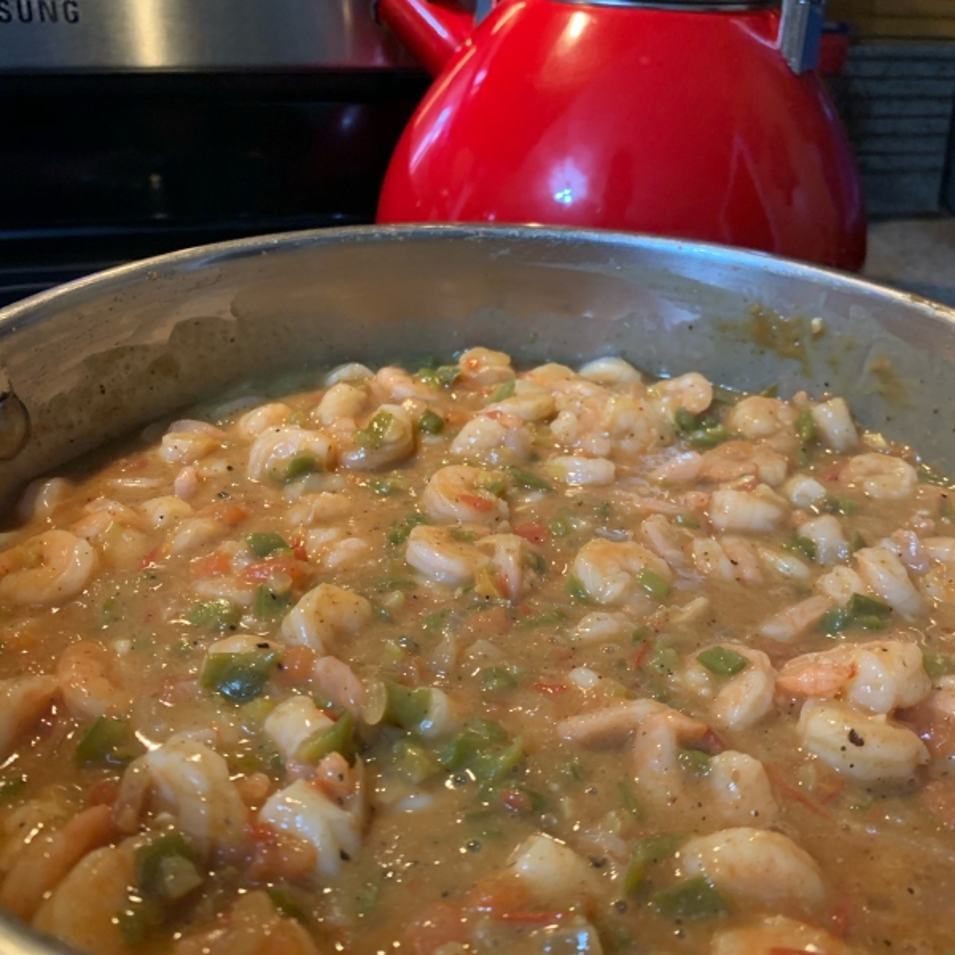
Depth reading at the shrimp located at (647, 739)? Tell me briefly. Roughly 0.409 m from the viewpoint.
